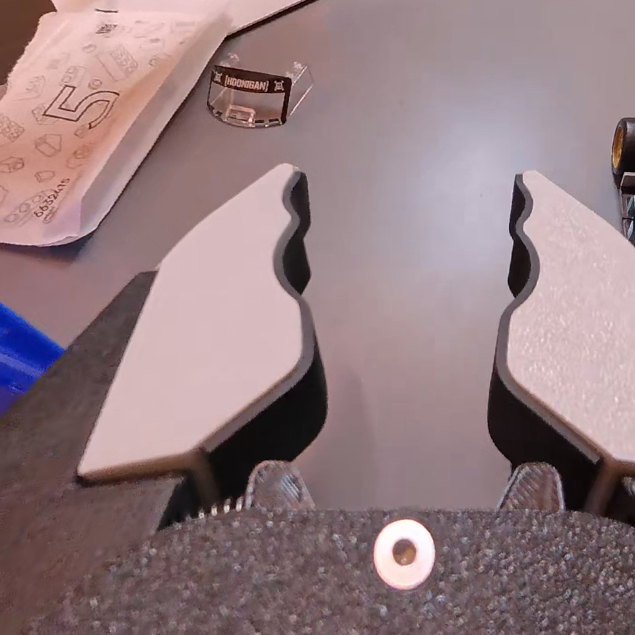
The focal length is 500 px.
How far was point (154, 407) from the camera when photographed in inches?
2.98

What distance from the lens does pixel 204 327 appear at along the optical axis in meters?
0.085

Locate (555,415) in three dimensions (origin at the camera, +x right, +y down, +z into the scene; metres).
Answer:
(0.032, 0.013, 0.066)

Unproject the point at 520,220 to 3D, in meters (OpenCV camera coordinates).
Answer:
(0.042, -0.020, 0.096)

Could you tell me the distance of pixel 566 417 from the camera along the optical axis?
0.065 meters

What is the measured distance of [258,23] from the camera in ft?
0.963

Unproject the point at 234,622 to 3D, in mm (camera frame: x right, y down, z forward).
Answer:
(-6, 26, 53)

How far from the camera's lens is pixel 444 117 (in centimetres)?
22.1

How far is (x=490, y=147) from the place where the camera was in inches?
8.14

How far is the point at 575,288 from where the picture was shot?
8.1 centimetres

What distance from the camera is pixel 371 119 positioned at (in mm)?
233

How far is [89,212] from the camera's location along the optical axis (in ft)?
0.777
